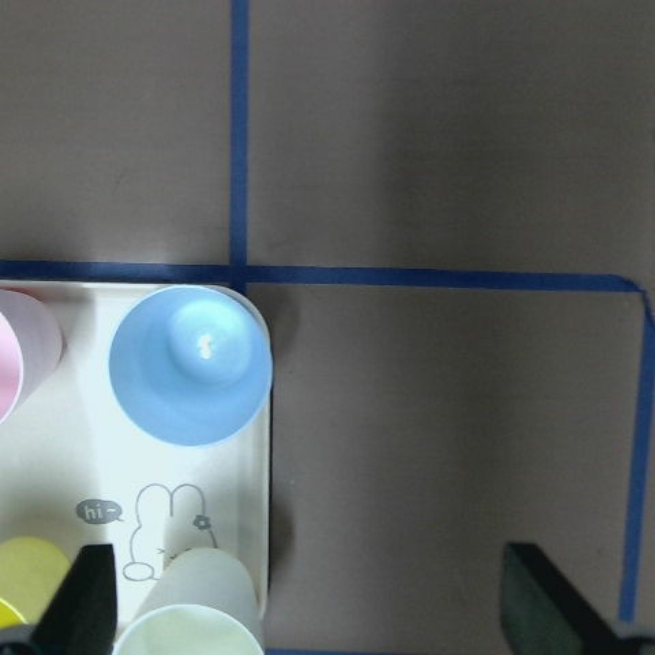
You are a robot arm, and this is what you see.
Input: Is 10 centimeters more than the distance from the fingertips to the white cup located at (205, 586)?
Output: no
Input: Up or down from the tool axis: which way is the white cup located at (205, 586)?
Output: down
